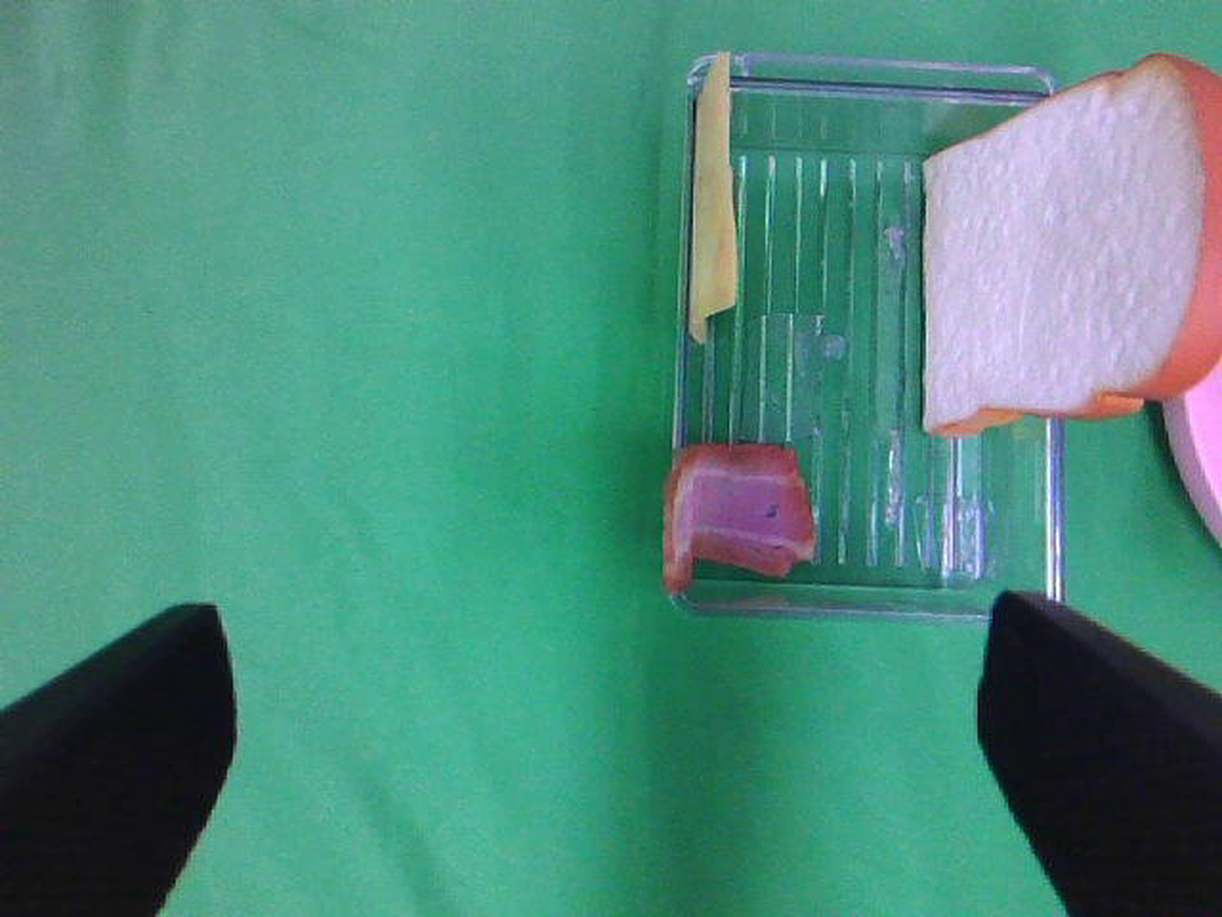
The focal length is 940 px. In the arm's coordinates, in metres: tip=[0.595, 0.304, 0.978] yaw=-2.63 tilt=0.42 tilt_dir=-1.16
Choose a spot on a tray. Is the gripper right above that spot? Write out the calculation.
Tray: pixel (936, 524)
Spot straight below the gripper: (563, 535)
Offset right in the image ≈ 0.147 m
Offset up in the image ≈ 0.007 m
Image right, in the arm's axes = (cos(yaw), sin(yaw)) = (cos(-2.63), sin(-2.63)) = (-0.872, -0.490)
Image up, in the arm's axes = (-sin(yaw), cos(yaw)) = (0.490, -0.872)
Move = offset right × image right + offset up × image up = 0.147 × (-0.872, -0.490) + 0.007 × (0.490, -0.872) = (-0.125, -0.078) m
Target = tip + move = (0.595, 0.304) + (-0.125, -0.078) = (0.470, 0.226) m
Length of the move = √((-0.125)² + (-0.078)²) = 0.147 m
Lined up (within 0.02 m)? 0.147 ≥ 0.02, so no
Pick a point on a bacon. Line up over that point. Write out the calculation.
Bacon: pixel (736, 497)
Spot straight below the gripper: (563, 535)
Offset right in the image ≈ 0.067 m
Offset up in the image ≈ 0.017 m
Image right, in the arm's axes = (cos(yaw), sin(yaw)) = (cos(-2.63), sin(-2.63)) = (-0.872, -0.490)
Image up, in the arm's axes = (-sin(yaw), cos(yaw)) = (0.490, -0.872)
Move = offset right × image right + offset up × image up = 0.067 × (-0.872, -0.490) + 0.017 × (0.490, -0.872) = (-0.050, -0.048) m
Target = tip + move = (0.595, 0.304) + (-0.050, -0.048) = (0.545, 0.256) m
Length of the move = √((-0.050)² + (-0.048)²) = 0.069 m
Already lined up (within 0.02 m)? 0.069 ≥ 0.02, so no
